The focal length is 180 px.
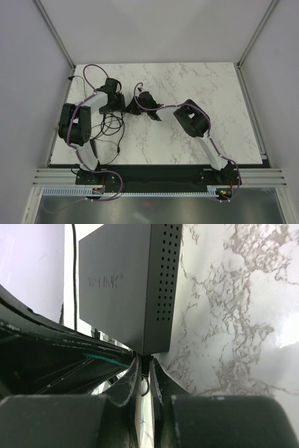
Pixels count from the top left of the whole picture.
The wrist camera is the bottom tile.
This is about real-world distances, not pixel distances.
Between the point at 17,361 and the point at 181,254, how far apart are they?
12.3 centimetres

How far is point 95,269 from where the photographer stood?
0.604 ft

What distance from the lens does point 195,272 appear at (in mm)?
115

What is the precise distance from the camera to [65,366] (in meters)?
0.124

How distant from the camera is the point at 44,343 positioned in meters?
0.109

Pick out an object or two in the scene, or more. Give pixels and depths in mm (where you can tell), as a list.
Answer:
- thin black cable (74, 280)
- switch (117, 285): 149 mm

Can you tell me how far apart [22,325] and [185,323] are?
99 mm

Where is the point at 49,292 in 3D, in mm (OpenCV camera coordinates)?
(-255, -112, 467)

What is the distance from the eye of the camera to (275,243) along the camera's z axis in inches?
3.11

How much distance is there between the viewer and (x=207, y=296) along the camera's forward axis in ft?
0.359

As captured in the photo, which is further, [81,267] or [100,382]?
[81,267]

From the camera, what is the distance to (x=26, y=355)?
10.8 centimetres

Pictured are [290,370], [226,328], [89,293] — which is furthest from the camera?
[89,293]

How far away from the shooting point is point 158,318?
126mm

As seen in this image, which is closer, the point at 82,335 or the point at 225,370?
the point at 225,370

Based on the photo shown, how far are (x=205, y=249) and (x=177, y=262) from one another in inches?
0.78

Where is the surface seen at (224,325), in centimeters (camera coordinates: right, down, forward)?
(4.3, -0.6, 10.2)
